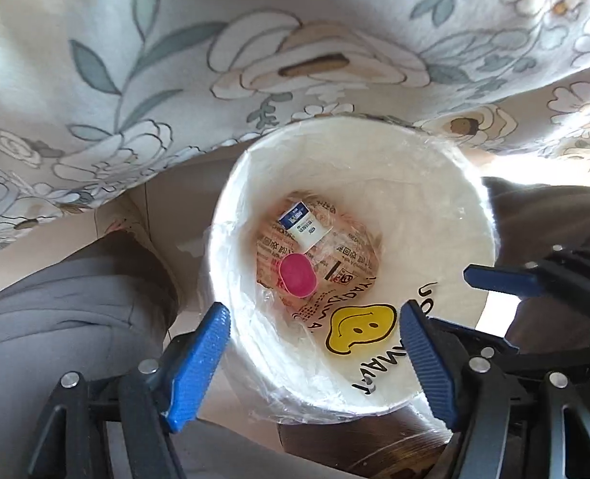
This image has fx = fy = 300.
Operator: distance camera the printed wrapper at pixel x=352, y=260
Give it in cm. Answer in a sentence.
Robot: The camera sees the printed wrapper at pixel x=352, y=260 at a depth of 45.7 cm.
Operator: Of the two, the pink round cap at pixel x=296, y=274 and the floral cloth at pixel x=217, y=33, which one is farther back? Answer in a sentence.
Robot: Of the pink round cap at pixel x=296, y=274 and the floral cloth at pixel x=217, y=33, the camera is farther from the pink round cap.
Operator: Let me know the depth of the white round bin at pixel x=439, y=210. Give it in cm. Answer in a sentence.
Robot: From the viewpoint of this photo, the white round bin at pixel x=439, y=210 is 27.7 cm away.
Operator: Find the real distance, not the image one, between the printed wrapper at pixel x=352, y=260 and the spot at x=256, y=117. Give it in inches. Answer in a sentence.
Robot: In the real scene, the printed wrapper at pixel x=352, y=260 and the spot at x=256, y=117 are separated by 12.8 in, point to point.
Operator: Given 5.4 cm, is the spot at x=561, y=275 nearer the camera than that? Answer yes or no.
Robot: no
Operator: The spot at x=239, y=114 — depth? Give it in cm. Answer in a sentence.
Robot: Relative to the camera, the spot at x=239, y=114 sits at a depth of 15.6 cm.
